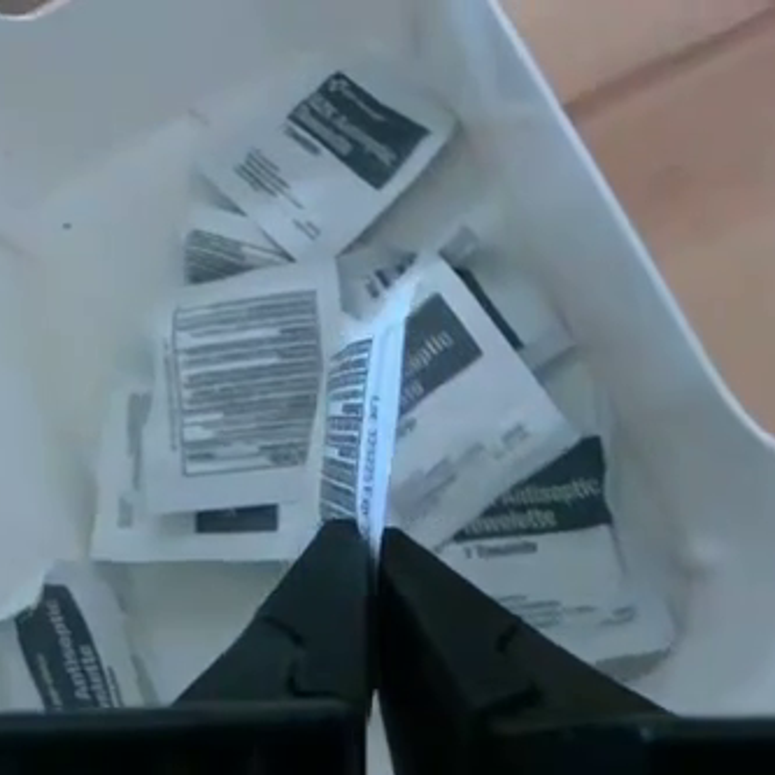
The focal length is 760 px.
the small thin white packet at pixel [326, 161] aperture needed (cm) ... 5.3
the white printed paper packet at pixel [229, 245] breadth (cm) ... 2.1
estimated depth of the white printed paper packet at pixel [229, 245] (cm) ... 19.2
